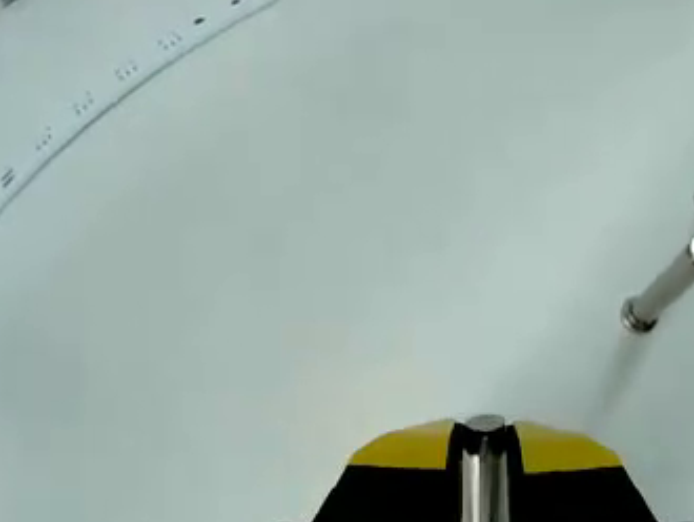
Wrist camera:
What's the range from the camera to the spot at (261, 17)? Roughly 0.302 m.
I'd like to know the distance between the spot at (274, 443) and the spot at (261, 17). My estimate is 0.289 m.
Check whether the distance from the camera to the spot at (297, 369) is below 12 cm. no
